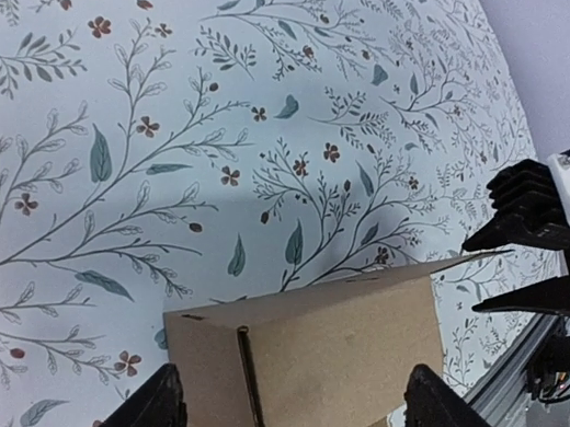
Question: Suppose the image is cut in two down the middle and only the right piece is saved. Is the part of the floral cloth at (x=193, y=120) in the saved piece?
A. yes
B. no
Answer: B. no

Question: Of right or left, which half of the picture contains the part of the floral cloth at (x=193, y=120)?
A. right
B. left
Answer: B. left

